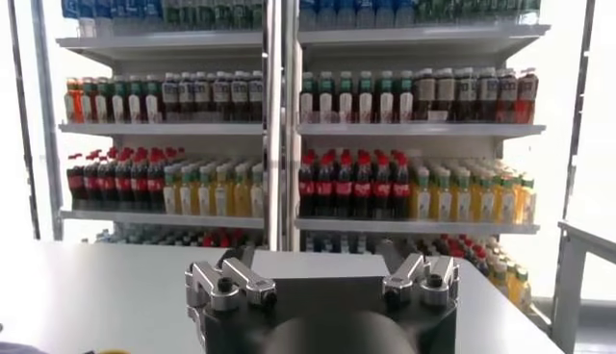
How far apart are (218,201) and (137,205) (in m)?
0.355

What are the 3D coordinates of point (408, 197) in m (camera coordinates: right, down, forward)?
(0.360, 0.062, 1.181)

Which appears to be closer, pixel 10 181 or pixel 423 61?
pixel 423 61

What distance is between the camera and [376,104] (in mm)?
1191

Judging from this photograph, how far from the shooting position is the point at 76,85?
1297mm

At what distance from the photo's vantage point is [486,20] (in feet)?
3.738

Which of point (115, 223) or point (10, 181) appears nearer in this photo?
point (115, 223)

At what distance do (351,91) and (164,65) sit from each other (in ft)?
3.127

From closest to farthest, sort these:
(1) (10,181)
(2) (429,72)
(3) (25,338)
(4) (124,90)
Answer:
1. (3) (25,338)
2. (2) (429,72)
3. (4) (124,90)
4. (1) (10,181)

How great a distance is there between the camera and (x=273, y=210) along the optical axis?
3.621 feet

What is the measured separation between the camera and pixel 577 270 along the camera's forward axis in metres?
0.948

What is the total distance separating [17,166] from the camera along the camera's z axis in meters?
2.027

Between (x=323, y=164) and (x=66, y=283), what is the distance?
0.839 m

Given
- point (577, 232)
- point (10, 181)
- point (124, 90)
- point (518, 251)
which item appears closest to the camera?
point (577, 232)

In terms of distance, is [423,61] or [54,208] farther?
[54,208]

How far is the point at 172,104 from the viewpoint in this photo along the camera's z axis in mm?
1267

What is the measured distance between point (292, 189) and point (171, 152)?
0.588 meters

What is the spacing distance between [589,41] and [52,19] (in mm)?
2632

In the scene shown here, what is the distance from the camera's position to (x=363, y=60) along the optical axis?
1400 millimetres

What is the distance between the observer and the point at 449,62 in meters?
1.407

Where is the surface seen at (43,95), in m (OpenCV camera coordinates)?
(-1.637, -0.521, 1.936)

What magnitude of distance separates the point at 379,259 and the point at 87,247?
0.654 metres

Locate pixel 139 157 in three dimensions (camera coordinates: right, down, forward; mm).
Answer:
(-707, -97, 1303)
